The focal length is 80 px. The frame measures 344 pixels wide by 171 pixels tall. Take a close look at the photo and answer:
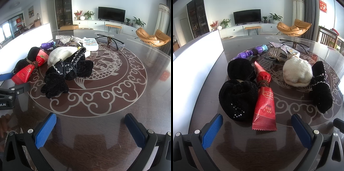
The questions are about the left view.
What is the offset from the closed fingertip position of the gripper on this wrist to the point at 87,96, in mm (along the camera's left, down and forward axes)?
(5, -26, 5)

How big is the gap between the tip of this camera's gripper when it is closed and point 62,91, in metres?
0.06

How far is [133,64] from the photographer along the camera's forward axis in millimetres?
187

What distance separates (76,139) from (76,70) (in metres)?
0.10

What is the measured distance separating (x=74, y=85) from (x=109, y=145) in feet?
0.37

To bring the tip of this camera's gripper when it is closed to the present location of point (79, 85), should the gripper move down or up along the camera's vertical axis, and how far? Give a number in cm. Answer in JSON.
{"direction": "up", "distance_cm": 4.5}

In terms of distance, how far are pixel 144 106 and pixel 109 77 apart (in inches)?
3.43

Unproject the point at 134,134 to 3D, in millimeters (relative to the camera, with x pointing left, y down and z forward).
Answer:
(-53, 52, 63)

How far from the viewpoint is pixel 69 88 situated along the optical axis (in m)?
0.14

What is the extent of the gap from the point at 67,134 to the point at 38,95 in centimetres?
9.2

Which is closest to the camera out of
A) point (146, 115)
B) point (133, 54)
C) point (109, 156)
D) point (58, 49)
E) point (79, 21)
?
point (109, 156)

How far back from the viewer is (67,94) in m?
0.14

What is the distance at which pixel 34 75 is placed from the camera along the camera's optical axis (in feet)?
0.58

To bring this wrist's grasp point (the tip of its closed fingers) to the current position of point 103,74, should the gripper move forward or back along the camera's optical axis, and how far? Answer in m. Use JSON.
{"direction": "forward", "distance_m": 0.036}

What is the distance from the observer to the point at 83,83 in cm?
14.9

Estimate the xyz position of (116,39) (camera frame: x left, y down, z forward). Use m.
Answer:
(-0.105, -0.163, 0.239)

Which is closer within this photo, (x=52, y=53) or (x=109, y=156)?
(x=109, y=156)

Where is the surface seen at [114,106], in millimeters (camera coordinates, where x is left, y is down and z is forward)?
(-45, 33, 117)

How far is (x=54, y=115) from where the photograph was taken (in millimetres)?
101

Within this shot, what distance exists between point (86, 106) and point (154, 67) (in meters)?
0.25

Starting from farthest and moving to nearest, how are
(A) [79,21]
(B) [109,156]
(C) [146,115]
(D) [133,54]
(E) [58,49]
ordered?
(A) [79,21]
(D) [133,54]
(E) [58,49]
(C) [146,115]
(B) [109,156]

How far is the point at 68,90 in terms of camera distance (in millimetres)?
133

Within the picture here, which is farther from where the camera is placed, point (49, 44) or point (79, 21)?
point (79, 21)

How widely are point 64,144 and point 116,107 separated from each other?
94 millimetres

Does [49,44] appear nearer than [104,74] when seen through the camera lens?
No

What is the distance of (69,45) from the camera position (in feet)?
0.62

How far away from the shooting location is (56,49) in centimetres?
15.4
